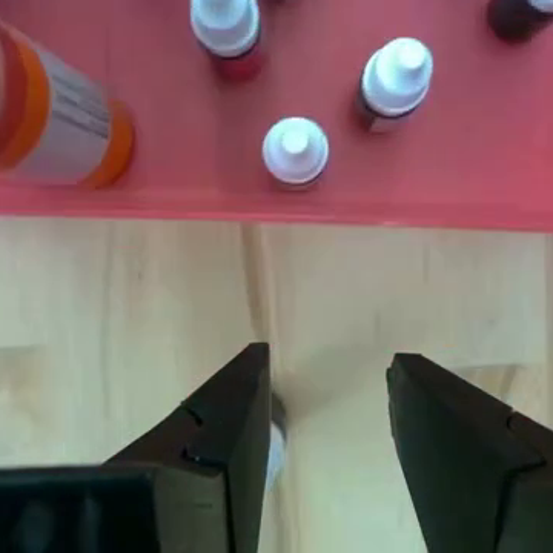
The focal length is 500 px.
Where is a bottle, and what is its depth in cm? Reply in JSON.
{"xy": [226, 23], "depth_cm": 12.4}
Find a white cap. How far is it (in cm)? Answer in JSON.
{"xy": [397, 76], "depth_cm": 12.4}
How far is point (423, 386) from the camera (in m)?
0.09
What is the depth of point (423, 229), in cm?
17.0
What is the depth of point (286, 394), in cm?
17.8
